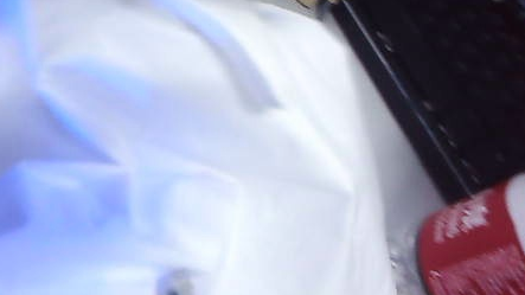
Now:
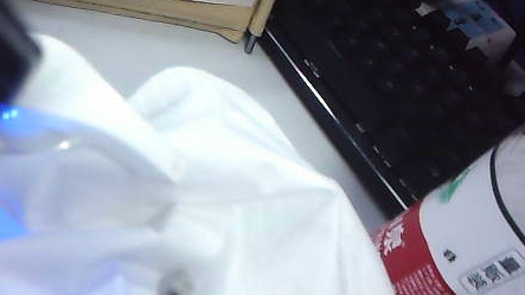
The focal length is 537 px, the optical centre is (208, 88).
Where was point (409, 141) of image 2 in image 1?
[477, 125]
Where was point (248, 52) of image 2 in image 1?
[320, 18]
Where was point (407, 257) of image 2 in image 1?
[488, 235]
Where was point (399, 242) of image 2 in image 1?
[482, 220]
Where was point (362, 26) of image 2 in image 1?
[438, 5]
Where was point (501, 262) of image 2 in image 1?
out of view
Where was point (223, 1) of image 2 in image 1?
out of view
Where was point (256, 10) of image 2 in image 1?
out of view
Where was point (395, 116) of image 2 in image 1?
[465, 99]
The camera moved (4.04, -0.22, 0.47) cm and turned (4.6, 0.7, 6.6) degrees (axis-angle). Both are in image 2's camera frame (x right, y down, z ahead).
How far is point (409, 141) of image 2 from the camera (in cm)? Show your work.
Match in image 1: (477, 125)
Lens distortion: small
Without the rotation = (477, 125) rotated by (-4.6, -0.7, -6.6) degrees = (475, 137)
Parallax in x = 475 - 409 = 66 px
Pixels from centre = 475 - 208 = 267 px
Depth = (focal length · move right - pixels from centre · move ahead) / parallax = (537 · 4.04 - 267 · 0.47) / 66 = (2169.48 - 125.49) / 66 = 2043.99 / 66 = 31.0 cm
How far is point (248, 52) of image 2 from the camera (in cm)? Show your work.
Match in image 1: (320, 18)
Lens distortion: small
Without the rotation = (320, 18) rotated by (-4.6, -0.7, -6.6) degrees = (306, 50)
Parallax in x = 306 - 248 = 58 px
Pixels from centre = 306 - 208 = 98 px
Depth = (focal length · move right - pixels from centre · move ahead) / parallax = (537 · 4.04 - 98 · 0.47) / 58 = (2169.48 - 46.06) / 58 = 2123.42 / 58 = 36.6 cm
